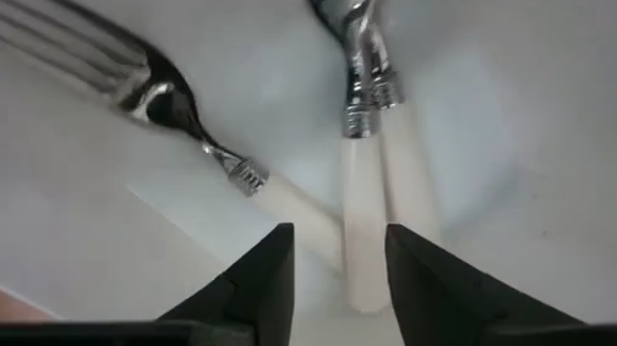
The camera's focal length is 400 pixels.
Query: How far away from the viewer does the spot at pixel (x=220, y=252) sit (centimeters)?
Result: 16 centimeters
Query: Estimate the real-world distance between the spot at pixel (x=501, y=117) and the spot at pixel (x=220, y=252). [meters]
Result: 0.12 meters
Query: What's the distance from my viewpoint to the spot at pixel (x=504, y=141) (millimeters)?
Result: 161 millimeters
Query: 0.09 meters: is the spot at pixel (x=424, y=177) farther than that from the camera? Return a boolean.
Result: True
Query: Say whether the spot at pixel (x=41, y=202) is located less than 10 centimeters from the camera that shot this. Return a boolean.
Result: False
